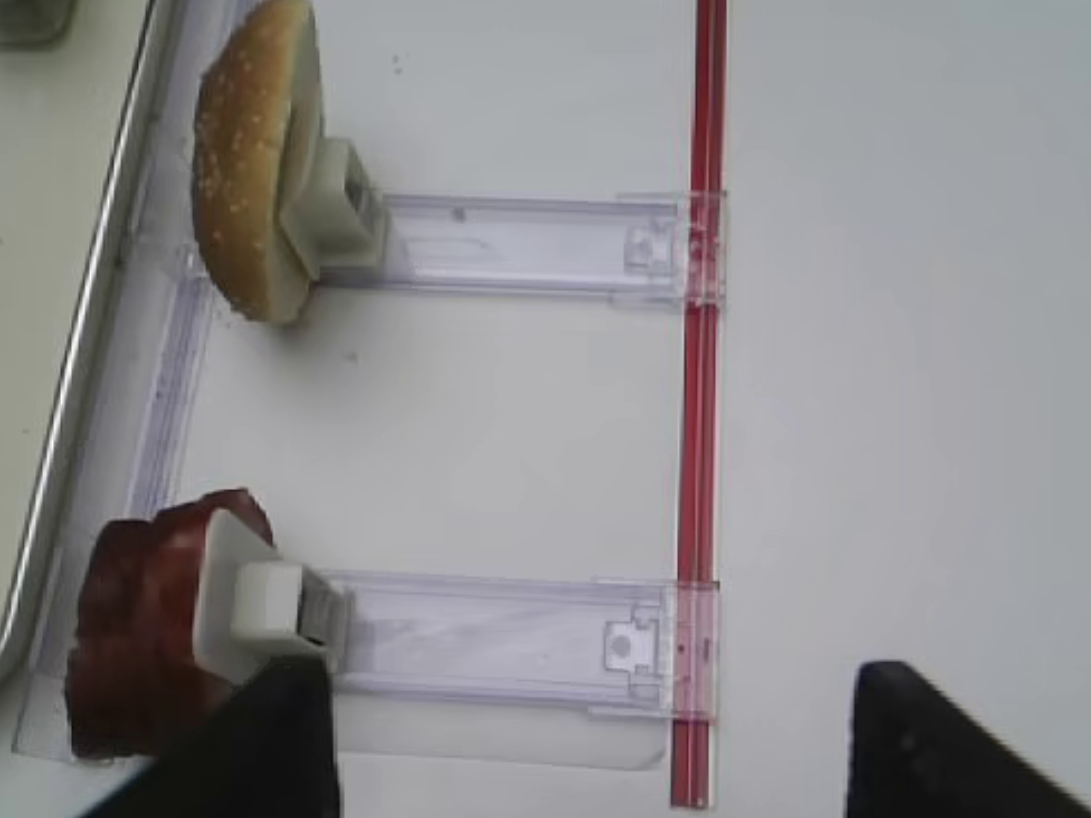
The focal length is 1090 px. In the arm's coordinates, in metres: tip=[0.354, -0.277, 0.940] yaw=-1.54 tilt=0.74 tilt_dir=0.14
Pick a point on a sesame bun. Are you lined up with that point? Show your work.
Sesame bun: pixel (258, 106)
Going straight down, the gripper lands at: (650, 804)
Offset right in the image ≈ -0.095 m
Offset up in the image ≈ 0.165 m
Image right, in the arm's axes = (cos(yaw), sin(yaw)) = (cos(-1.54), sin(-1.54)) = (0.031, -1.000)
Image up, in the arm's axes = (-sin(yaw), cos(yaw)) = (1.000, 0.031)
Move = offset right × image right + offset up × image up = -0.095 × (0.031, -1.000) + 0.165 × (1.000, 0.031) = (0.162, 0.100) m
New position = tip + move = (0.354, -0.277) + (0.162, 0.100) = (0.516, -0.177) m
Distance to move = √(0.162² + 0.100²) = 0.190 m
Lined up (within 0.02 m)? 0.190 ≥ 0.02, so no
